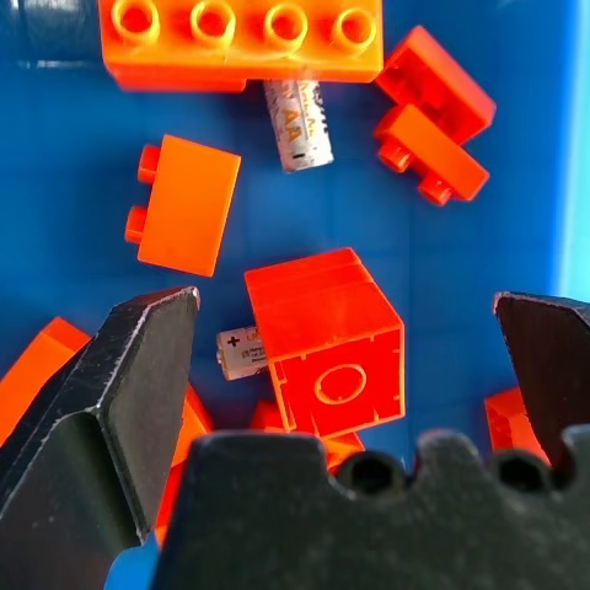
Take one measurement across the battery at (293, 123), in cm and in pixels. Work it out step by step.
True size: about 1.3 cm
Edges: (274, 127), (325, 117)
Size in pixels = sqrt((325 - 274)^2 + (127 - 117)^2) = 52 px
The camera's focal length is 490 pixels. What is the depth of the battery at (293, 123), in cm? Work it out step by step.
Distance from the camera = focal length * true size / size in pixels = 490 * 1.3 / 52 = 12.2 cm
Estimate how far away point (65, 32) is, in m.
0.12
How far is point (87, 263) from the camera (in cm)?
13.2
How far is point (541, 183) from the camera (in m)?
0.14
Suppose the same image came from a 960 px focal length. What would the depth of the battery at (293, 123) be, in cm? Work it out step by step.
Distance from the camera = focal length * true size / size in pixels = 960 * 1.3 / 52 = 24.0 cm
